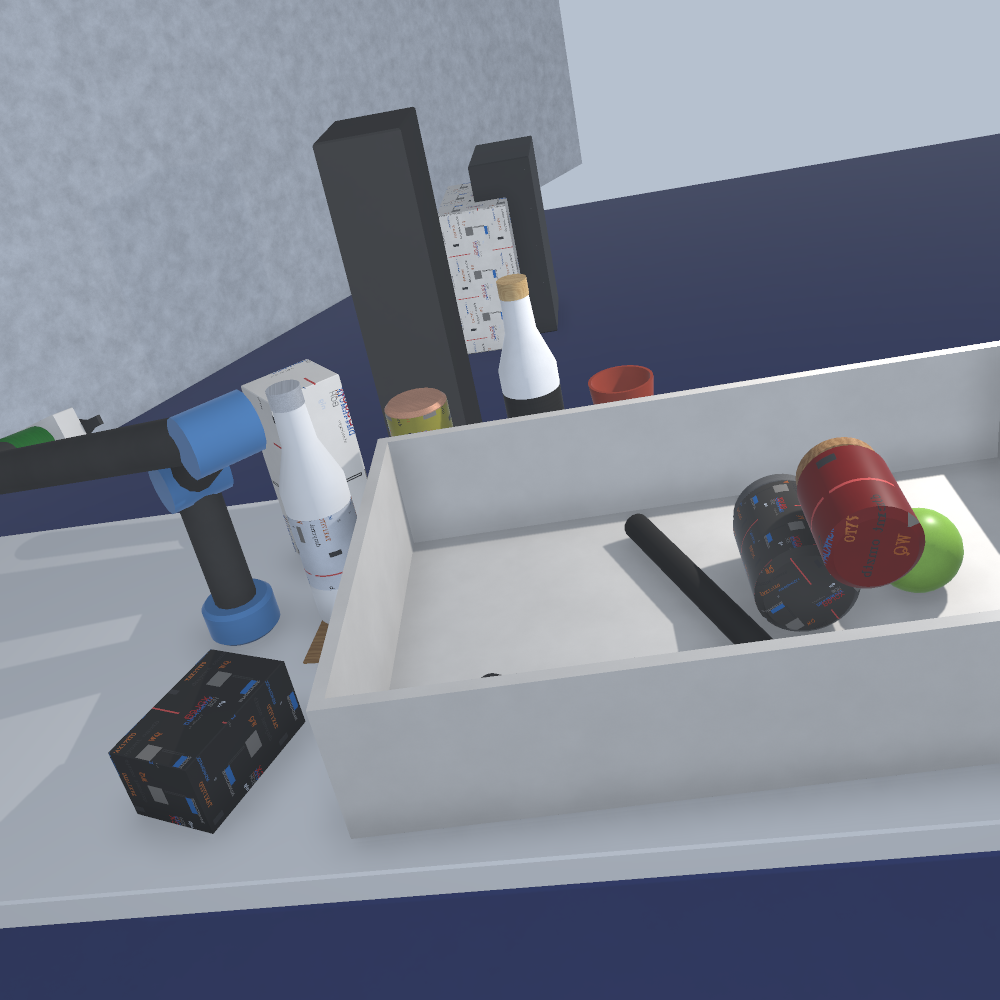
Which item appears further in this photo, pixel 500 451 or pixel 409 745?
pixel 500 451

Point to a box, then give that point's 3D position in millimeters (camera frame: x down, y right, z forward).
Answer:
(208,739), at (177, -215, 797)

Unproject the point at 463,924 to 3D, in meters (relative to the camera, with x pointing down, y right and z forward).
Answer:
(0.673, -0.058, 1.712)

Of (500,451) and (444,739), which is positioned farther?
(500,451)

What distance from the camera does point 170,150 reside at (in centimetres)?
382.2

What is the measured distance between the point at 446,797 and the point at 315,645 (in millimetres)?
281

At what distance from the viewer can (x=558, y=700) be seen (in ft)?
2.310

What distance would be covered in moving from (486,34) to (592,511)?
4.608 metres

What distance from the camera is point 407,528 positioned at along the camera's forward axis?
108.3 centimetres

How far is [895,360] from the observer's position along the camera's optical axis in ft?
3.279

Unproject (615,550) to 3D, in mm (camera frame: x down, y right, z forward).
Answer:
(48, 110, 1025)

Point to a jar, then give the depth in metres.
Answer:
[786, 558], 0.833 metres

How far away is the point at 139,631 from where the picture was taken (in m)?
1.066

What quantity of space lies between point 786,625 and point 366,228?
1.650m

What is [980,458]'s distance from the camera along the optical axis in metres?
1.044

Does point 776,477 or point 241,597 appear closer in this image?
point 776,477

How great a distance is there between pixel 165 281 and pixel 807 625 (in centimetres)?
347.2

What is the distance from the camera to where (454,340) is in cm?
248.8

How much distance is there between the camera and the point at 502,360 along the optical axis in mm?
1089
